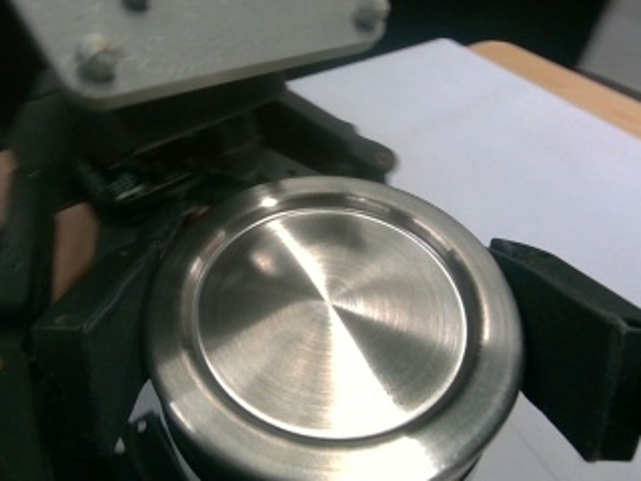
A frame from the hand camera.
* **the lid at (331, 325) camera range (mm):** 78
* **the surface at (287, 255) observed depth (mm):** 85
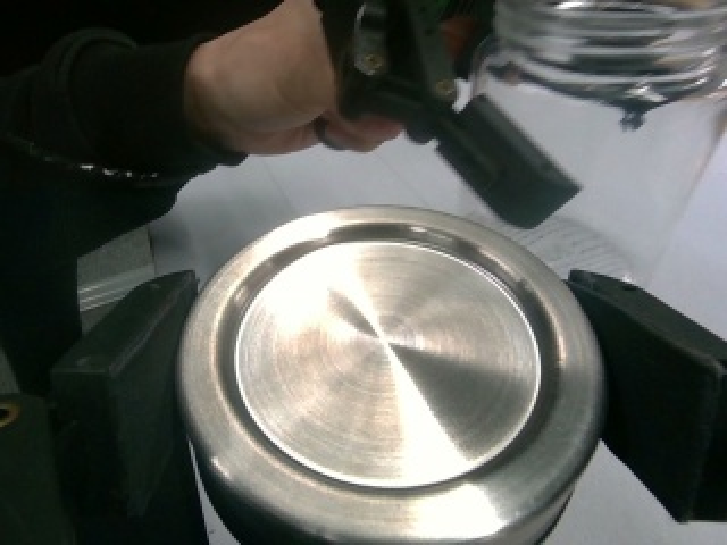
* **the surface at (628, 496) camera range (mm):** 217
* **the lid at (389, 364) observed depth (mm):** 79
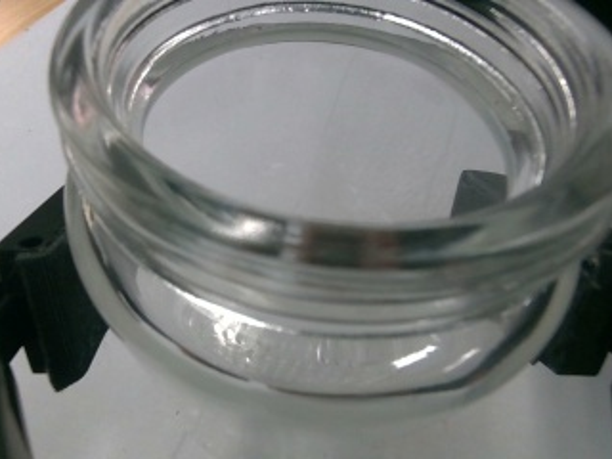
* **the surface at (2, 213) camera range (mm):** 241
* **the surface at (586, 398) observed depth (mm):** 212
